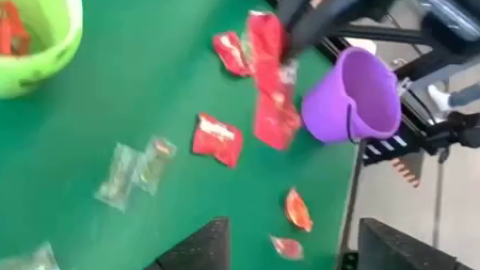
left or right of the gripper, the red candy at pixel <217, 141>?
Left.
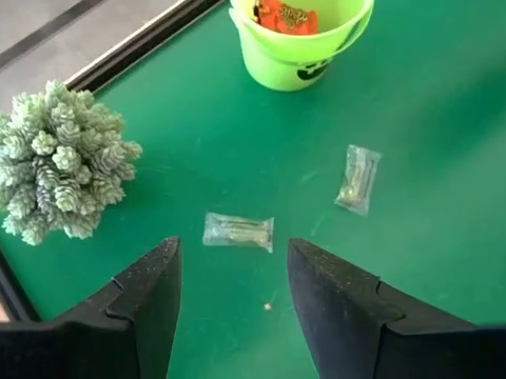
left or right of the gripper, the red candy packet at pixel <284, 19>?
Right.
